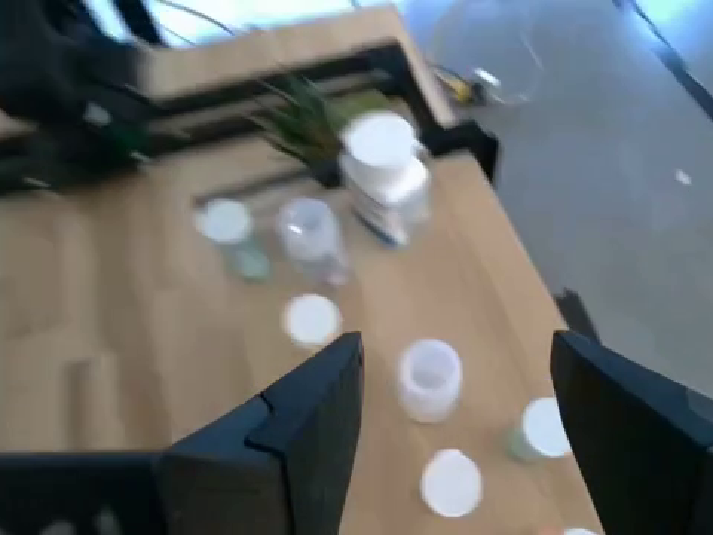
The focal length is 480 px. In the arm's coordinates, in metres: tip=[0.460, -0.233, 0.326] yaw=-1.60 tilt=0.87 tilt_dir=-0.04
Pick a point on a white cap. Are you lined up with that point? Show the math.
White cap: pixel (450, 483)
Spot straight below the gripper: (430, 464)
Gap right in the image ≈ 0.006 m
Gap up in the image ≈ -0.016 m
Image right, in the arm's axes = (cos(yaw), sin(yaw)) = (cos(-1.60), sin(-1.60)) = (-0.029, -1.000)
Image up, in the arm's axes = (-sin(yaw), cos(yaw)) = (1.000, -0.029)
Move = gap right · image right + gap up · image up = 0.006 · (-0.029, -1.000) + (-0.016) · (1.000, -0.029) = (-0.016, -0.006) m
New position = tip + move = (0.460, -0.233) + (-0.016, -0.006) = (0.444, -0.239) m
Length of the move = √((-0.016)² + (-0.006)²) = 0.017 m
Lined up (within 0.02 m)? 0.017 < 0.02, so yes
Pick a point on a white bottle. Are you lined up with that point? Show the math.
White bottle: pixel (385, 171)
Spot straight below the gripper: (430, 464)
Gap right in the image ≈ -0.028 m
Gap up in the image ≈ 0.144 m
Image right, in the arm's axes = (cos(yaw), sin(yaw)) = (cos(-1.60), sin(-1.60)) = (-0.029, -1.000)
Image up, in the arm's axes = (-sin(yaw), cos(yaw)) = (1.000, -0.029)
Move = gap right · image right + gap up · image up = -0.028 · (-0.029, -1.000) + 0.144 · (1.000, -0.029) = (0.145, 0.024) m
New position = tip + move = (0.460, -0.233) + (0.145, 0.024) = (0.605, -0.209) m
Length of the move = √(0.145² + 0.024²) = 0.147 m
Lined up (within 0.02 m)? 0.147 ≥ 0.02, so no
